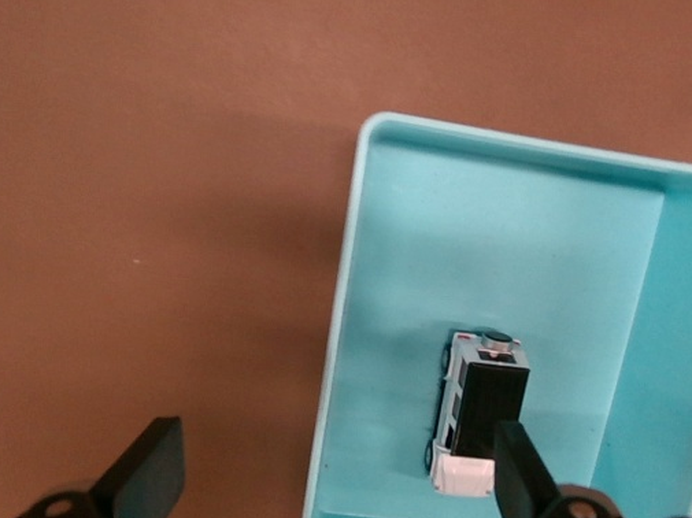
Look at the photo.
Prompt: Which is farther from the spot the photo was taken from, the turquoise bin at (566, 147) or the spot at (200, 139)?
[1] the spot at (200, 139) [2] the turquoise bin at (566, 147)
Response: [1] the spot at (200, 139)

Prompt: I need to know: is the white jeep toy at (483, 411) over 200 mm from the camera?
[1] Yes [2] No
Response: [1] Yes

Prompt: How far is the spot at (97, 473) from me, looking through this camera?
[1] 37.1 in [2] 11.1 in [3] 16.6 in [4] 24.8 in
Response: [3] 16.6 in

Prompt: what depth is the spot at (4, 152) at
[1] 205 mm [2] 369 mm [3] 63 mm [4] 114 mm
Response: [2] 369 mm

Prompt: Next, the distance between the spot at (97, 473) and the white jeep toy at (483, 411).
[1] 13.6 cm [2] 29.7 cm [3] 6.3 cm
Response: [2] 29.7 cm

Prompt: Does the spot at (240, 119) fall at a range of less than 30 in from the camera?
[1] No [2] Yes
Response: [2] Yes

